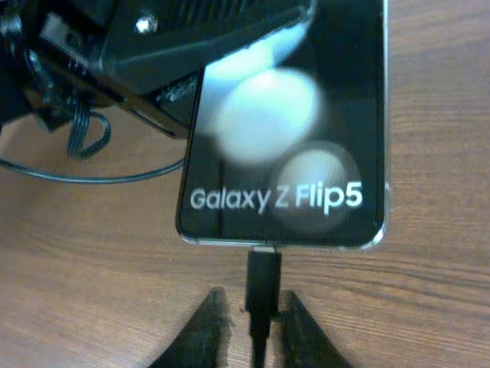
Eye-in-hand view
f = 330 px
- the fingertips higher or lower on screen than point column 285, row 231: lower
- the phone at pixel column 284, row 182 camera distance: 9.4 centimeters
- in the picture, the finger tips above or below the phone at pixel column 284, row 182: below
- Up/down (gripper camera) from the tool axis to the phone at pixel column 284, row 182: up
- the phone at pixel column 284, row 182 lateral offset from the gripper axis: right by 0.8 centimeters
